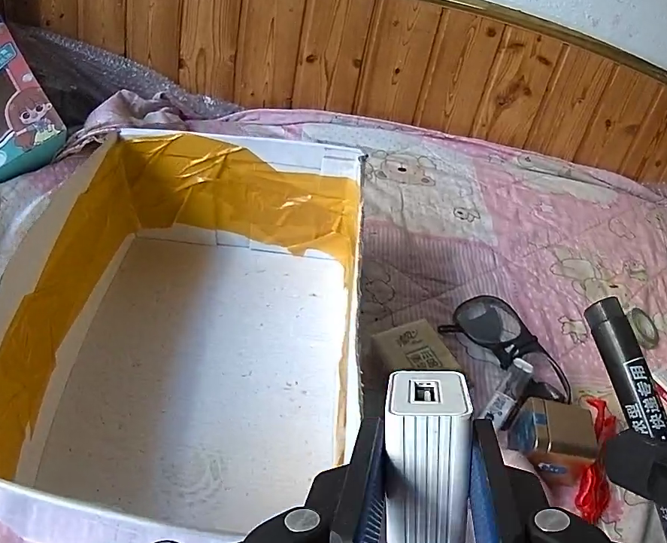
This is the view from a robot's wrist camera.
- How far does the camera sit from point (407, 260)? Reply in plain English.
- Roughly 465 millimeters from the viewpoint.
- From where the camera sits, does point (477, 189) lie nearer than point (46, 418)?
- Nope.
- distance from point (372, 119) to point (477, 189)? Reply in plain English.
- My estimate is 195 millimeters.
- Between point (372, 119) and point (558, 310), which is at greater depth? Reply in plain English.
- Point (372, 119), by depth.
- i need the depth for point (506, 497)
Reply in plain English.
- Depth: 80 millimeters.
- How far back from the lens is point (398, 157)? Reply in plain English.
- I'd say 632 millimeters.
